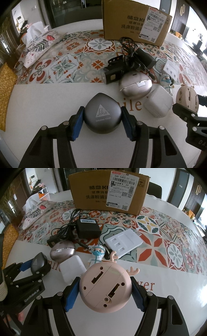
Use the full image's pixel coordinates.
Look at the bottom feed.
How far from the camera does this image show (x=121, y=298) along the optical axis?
0.269 feet

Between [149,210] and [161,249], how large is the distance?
21.8cm

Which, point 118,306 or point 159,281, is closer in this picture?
point 118,306

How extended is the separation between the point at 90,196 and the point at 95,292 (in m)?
0.258

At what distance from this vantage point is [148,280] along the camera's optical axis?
14.3 centimetres

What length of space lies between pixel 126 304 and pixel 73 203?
42.8 cm

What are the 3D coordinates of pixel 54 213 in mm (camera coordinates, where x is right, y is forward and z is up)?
(-228, 270, 199)

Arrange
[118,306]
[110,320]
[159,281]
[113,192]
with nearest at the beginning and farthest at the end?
[118,306], [110,320], [159,281], [113,192]

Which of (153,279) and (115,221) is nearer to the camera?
(153,279)

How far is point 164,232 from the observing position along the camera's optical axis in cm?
20.6

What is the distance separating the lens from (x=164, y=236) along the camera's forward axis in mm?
198

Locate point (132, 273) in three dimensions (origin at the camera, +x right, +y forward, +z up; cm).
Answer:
(4.8, 13.1, -2.9)

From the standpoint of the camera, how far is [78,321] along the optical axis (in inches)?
4.35

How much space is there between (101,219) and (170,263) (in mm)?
234

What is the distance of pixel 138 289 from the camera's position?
0.080 meters

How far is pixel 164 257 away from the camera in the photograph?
16.5 cm

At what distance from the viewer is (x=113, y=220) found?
22.0 cm
